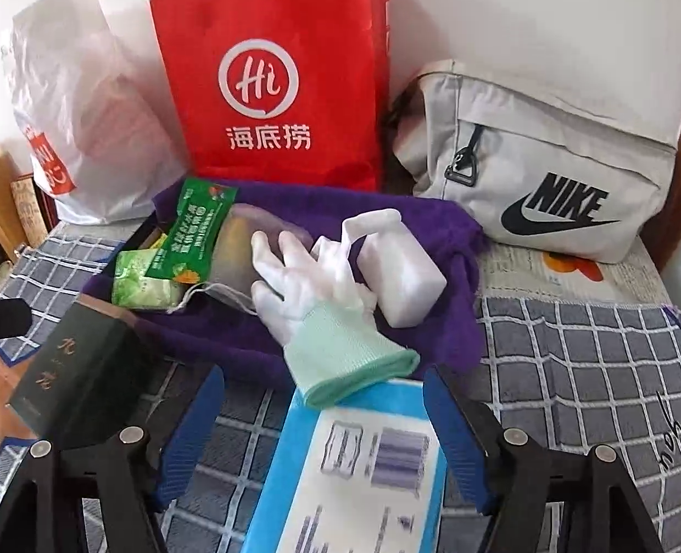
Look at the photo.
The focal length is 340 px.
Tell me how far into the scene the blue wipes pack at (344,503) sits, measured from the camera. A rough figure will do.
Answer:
~5 inches
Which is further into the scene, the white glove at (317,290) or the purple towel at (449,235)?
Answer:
the purple towel
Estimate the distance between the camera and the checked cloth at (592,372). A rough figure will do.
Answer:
~9 inches
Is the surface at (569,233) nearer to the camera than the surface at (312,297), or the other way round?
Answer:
the surface at (312,297)
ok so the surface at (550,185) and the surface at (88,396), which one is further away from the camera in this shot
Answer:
the surface at (550,185)
